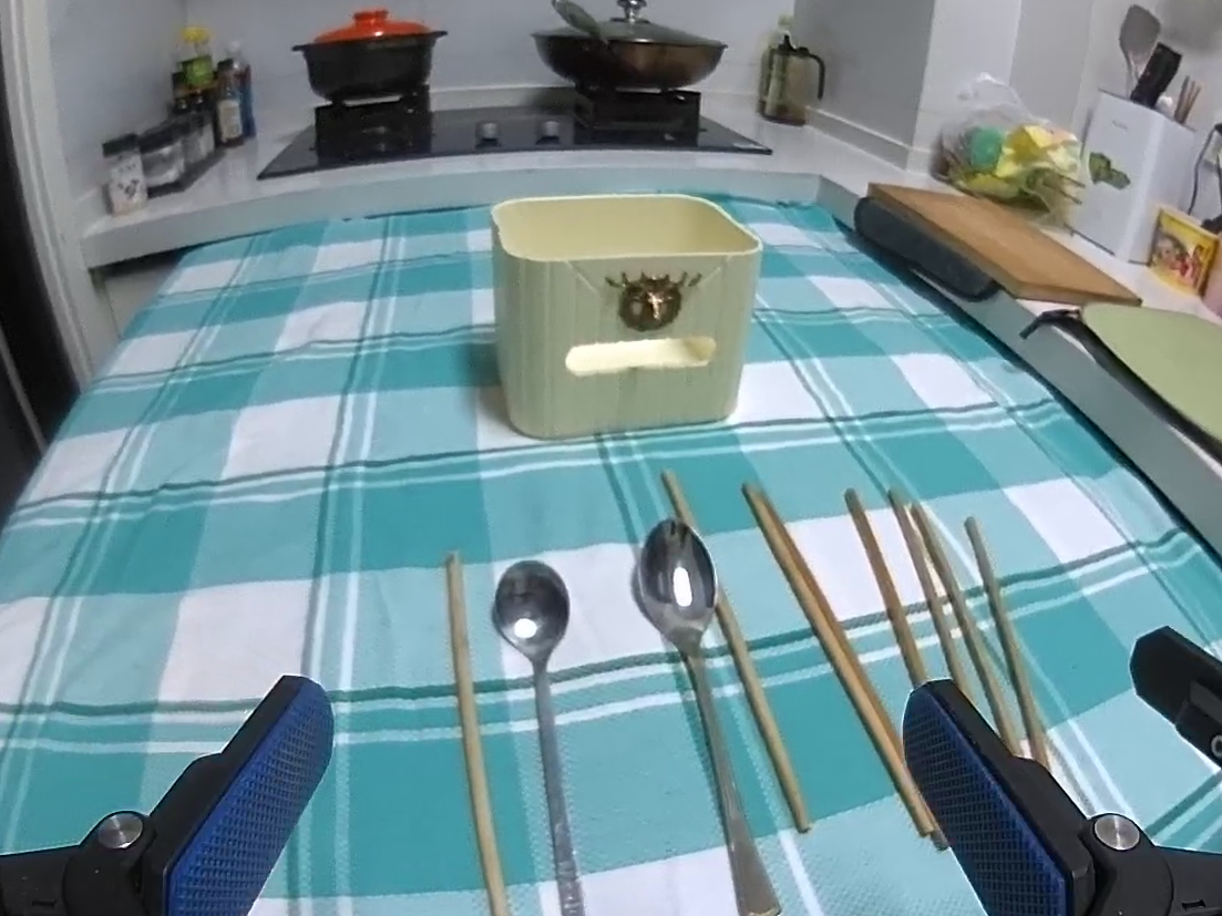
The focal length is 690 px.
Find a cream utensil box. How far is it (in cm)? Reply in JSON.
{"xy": [622, 298], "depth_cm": 38.6}
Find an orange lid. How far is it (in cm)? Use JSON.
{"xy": [370, 23], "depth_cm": 83.0}
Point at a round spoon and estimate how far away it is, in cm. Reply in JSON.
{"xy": [677, 584], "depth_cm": 32.7}
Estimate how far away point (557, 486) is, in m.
0.406
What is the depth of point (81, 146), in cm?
62.1
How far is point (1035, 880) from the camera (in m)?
0.063
